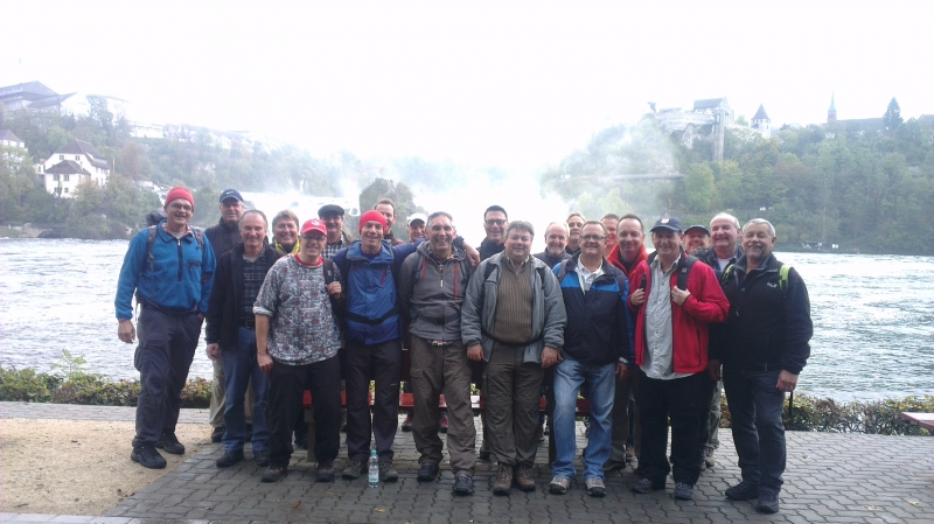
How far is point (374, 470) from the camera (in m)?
4.652
